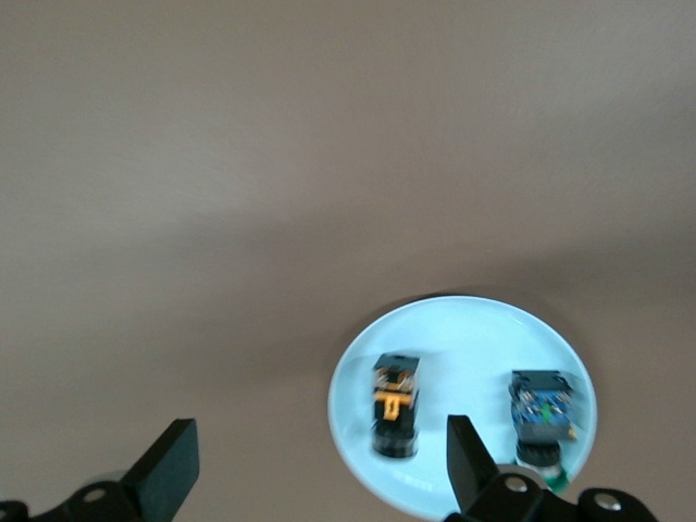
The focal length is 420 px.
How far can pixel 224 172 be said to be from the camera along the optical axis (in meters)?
0.296

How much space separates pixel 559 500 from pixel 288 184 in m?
0.238

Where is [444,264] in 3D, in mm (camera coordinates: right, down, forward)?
(63, -1, 288)

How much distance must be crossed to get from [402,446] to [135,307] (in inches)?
9.19

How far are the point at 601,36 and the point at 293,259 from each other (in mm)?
234

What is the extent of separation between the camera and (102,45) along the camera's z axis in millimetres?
287

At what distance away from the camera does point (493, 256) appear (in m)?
0.281

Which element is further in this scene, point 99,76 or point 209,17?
point 99,76

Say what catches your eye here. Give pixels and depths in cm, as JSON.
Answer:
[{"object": "orange switch", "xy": [395, 405], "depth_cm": 28.5}, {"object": "blue plate", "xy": [468, 338], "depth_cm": 29.6}]

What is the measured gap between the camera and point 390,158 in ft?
0.903

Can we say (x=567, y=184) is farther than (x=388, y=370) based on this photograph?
No

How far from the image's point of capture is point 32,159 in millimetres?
318

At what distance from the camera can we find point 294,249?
0.303 meters

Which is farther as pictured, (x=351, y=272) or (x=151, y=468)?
(x=351, y=272)

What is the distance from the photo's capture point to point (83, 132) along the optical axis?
1.003 ft

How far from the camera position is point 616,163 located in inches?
10.03

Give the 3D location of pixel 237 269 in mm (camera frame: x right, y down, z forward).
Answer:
(-85, 3, 314)
